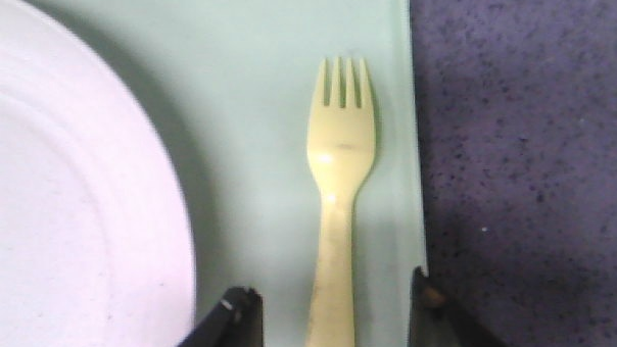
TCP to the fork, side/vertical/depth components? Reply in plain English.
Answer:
Reaching the fork means the fingers travel 0.003 m right, 0.024 m up and 0.086 m forward.
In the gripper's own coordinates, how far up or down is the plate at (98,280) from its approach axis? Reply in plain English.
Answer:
The gripper's vertical error to the plate at (98,280), expressed in its own frame, is 0.028 m down.
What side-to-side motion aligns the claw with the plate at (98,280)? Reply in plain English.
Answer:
The left/right gap between the gripper fingers and the plate at (98,280) measures 0.087 m left.
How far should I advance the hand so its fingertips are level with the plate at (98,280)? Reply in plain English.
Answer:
The gripper's remaining advance to be level with the plate at (98,280) is 0.064 m.
